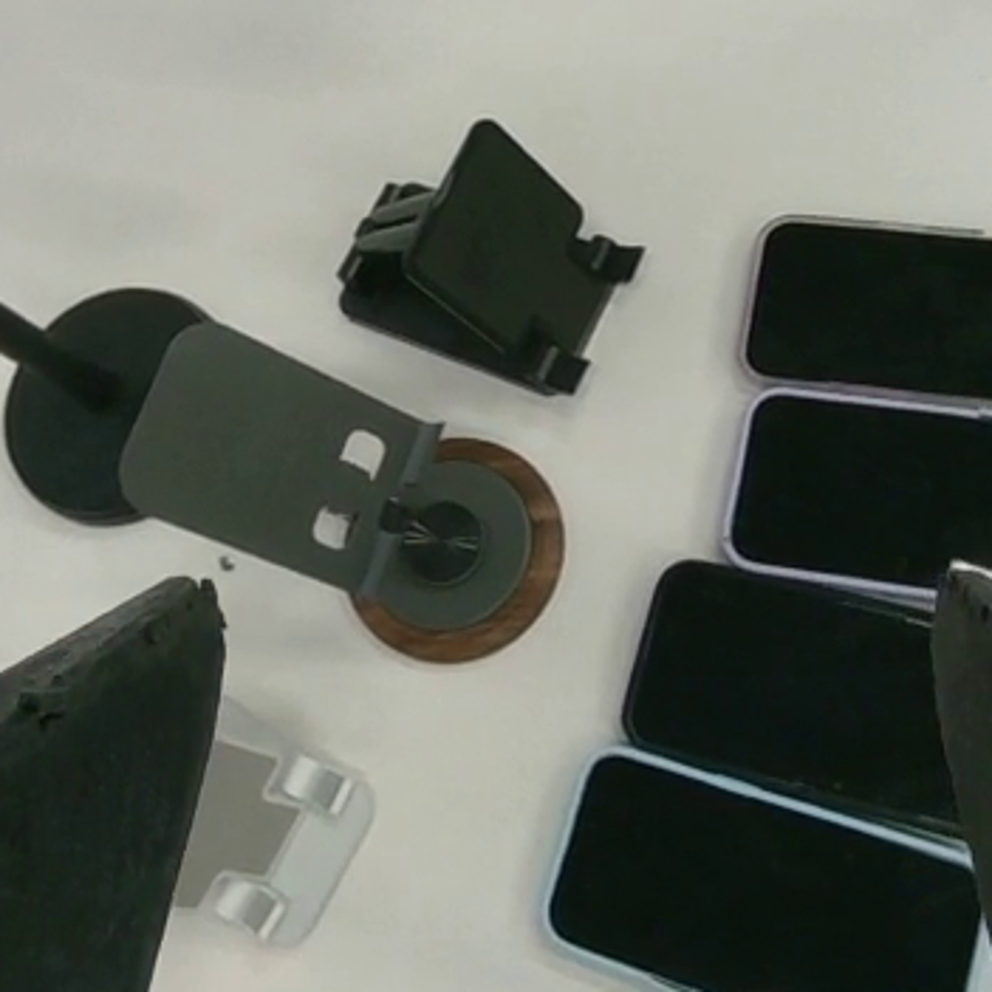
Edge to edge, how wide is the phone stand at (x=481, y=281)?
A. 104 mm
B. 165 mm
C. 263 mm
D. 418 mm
A.
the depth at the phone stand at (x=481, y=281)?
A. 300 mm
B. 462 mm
B.
